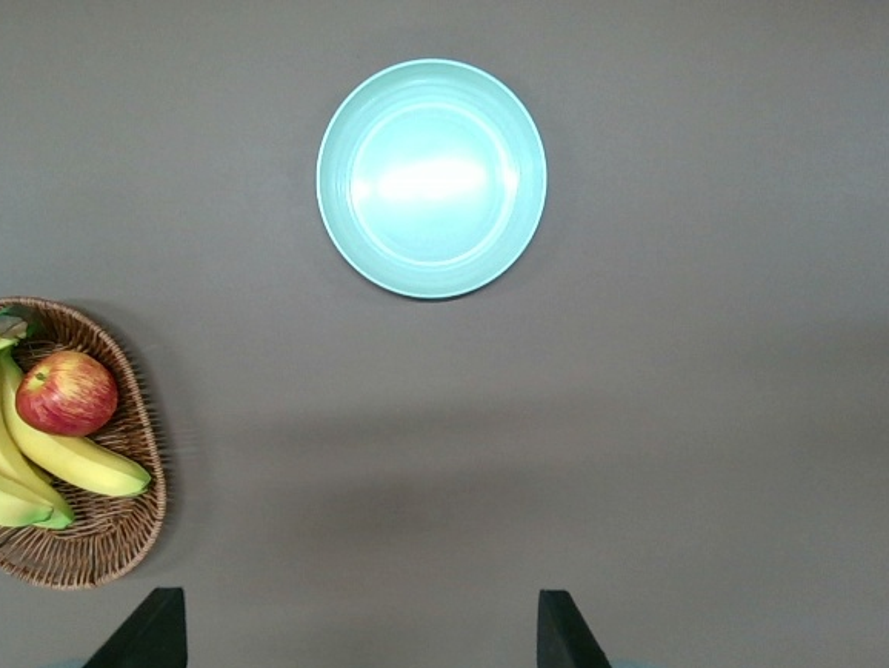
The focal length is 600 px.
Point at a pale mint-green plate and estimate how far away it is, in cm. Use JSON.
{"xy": [431, 179], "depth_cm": 52.6}
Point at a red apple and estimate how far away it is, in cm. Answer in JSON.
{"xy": [66, 394], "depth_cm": 49.5}
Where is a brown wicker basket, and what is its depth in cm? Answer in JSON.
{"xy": [105, 541], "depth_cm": 57.8}
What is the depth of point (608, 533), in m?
0.582
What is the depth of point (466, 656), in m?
0.604
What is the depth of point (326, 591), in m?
0.595
